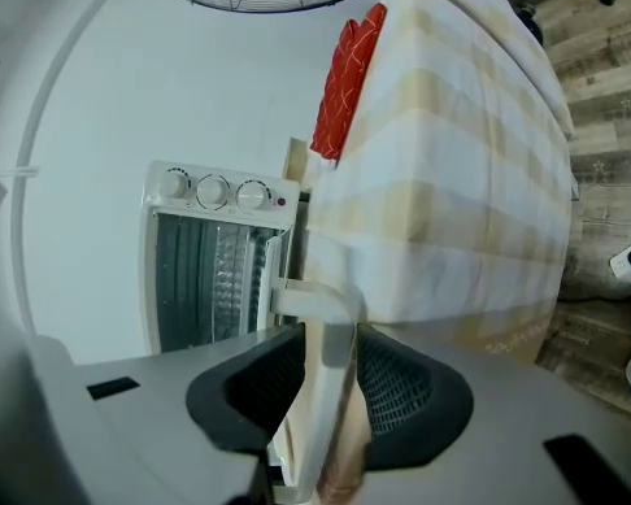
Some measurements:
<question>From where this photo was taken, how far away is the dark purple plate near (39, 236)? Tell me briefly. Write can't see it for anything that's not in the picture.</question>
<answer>can't see it</answer>
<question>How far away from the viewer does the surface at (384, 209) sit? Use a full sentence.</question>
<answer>The distance from the camera to the surface at (384, 209) is 10.3 cm.</answer>
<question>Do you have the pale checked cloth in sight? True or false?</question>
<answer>True</answer>
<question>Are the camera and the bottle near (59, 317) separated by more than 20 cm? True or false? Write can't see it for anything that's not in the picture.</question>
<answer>can't see it</answer>
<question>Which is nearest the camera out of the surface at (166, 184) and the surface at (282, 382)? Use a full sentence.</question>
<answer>Comparing how far the surface at (166, 184) and the surface at (282, 382) are from the camera, the nearer is the surface at (282, 382).</answer>
